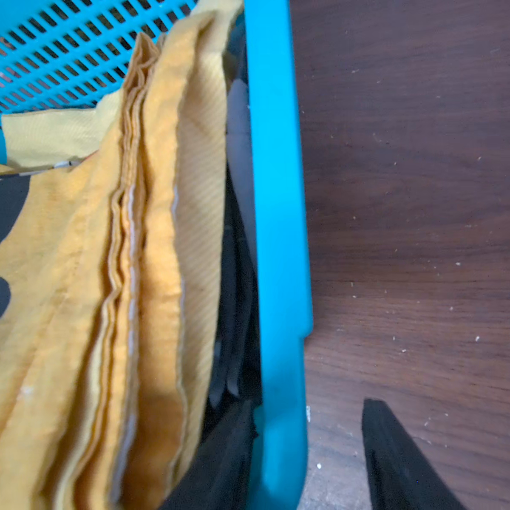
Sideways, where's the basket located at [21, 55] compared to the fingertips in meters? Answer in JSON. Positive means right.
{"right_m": -0.19}
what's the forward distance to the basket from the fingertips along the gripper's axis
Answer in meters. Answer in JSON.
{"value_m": 0.17}
